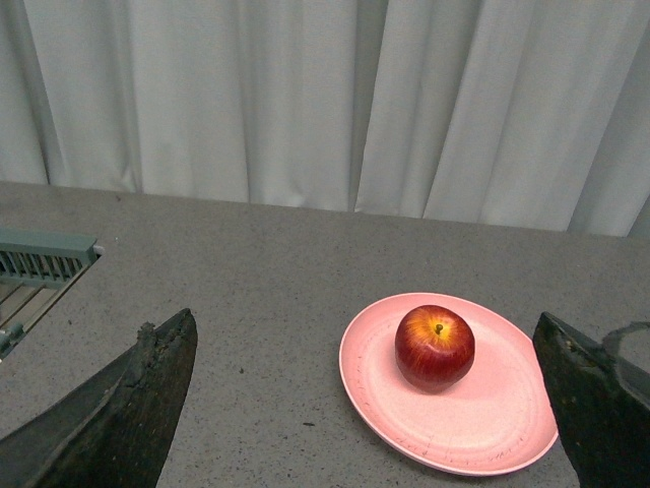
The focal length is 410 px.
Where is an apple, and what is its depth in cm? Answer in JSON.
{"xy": [434, 347], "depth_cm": 38.7}
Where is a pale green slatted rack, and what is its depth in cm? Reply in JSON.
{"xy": [41, 260], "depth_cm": 63.5}
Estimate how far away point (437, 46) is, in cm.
59.5
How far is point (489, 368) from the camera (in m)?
0.447
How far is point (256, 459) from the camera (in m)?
0.355
